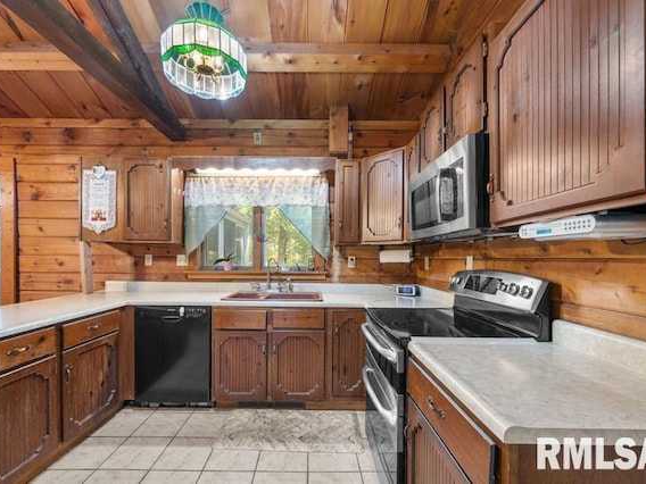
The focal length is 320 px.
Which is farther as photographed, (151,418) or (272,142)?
(272,142)

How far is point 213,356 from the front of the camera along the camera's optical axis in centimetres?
241

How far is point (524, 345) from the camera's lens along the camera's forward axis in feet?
4.21

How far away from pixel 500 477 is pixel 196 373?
2.20 m

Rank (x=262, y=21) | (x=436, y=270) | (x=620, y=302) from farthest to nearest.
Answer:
(x=436, y=270) → (x=262, y=21) → (x=620, y=302)

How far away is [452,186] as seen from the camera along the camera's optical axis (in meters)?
1.52

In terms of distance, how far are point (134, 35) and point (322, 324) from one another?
2.38 m

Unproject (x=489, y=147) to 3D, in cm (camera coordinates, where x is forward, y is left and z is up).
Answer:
(136, -69, 40)

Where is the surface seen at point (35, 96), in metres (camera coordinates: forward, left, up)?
(2.69, 2.49, 1.26)

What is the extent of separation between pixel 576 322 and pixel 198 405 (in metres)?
2.49

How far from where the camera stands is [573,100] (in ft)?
3.04

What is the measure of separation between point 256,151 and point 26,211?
2.23 meters

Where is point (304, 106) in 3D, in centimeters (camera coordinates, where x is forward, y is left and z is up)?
(287, 17, 122)

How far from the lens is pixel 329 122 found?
2.96 meters

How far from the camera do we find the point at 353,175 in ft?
9.05

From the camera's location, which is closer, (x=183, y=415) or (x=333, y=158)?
(x=183, y=415)

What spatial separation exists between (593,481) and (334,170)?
255 centimetres

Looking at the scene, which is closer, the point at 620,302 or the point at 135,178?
the point at 620,302

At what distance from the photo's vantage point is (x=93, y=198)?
2.62m

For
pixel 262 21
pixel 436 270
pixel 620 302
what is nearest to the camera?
pixel 620 302

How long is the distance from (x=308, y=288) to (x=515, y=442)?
236 cm

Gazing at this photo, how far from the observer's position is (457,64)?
1650mm

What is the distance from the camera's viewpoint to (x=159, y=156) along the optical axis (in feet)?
9.81
